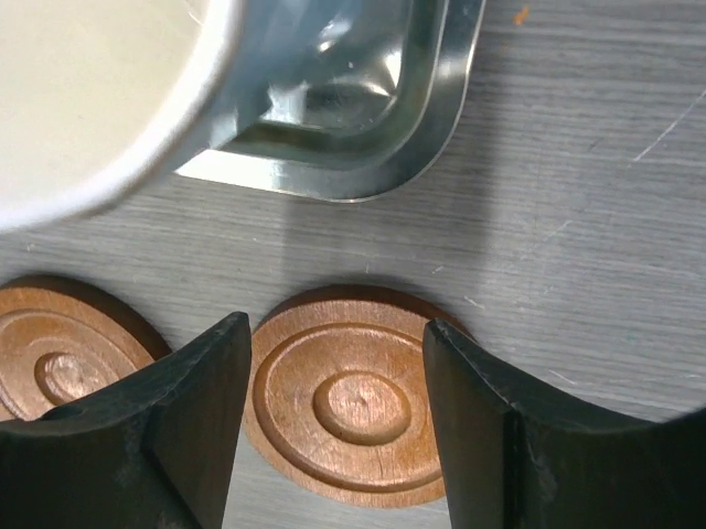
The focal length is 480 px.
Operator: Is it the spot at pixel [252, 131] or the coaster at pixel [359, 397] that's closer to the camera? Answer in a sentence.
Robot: Of the spot at pixel [252, 131] and the coaster at pixel [359, 397], the shallower in depth is the spot at pixel [252, 131].
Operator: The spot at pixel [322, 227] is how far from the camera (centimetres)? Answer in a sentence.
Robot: The spot at pixel [322, 227] is at a depth of 17cm.
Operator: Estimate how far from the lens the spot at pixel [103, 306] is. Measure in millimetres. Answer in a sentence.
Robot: The z-distance from the camera to the spot at pixel [103, 306] is 195mm.
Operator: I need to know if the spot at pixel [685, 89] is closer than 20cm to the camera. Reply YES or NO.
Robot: YES.
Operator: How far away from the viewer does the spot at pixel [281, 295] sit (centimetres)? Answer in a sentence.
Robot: The distance between the lens and the spot at pixel [281, 295] is 19cm.
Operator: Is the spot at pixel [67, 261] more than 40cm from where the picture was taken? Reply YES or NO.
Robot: NO.
